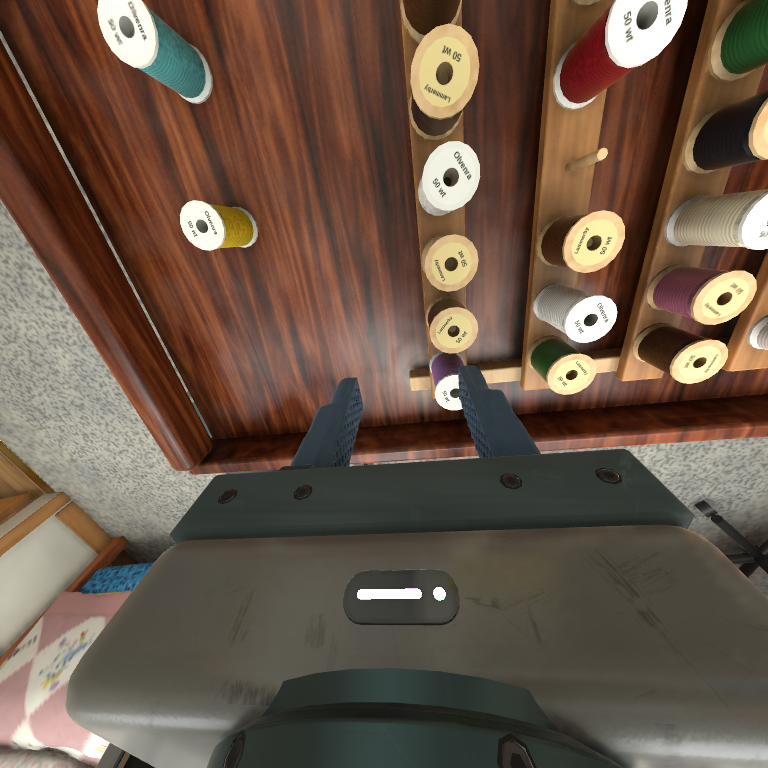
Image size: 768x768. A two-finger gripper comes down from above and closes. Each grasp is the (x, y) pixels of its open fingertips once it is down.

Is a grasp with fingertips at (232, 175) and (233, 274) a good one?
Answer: Yes

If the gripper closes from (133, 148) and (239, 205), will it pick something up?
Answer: No

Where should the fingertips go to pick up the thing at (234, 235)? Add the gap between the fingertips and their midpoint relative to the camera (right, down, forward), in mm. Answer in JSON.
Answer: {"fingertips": [[219, 185], [234, 264]], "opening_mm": 52, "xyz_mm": [-117, -117, 214]}

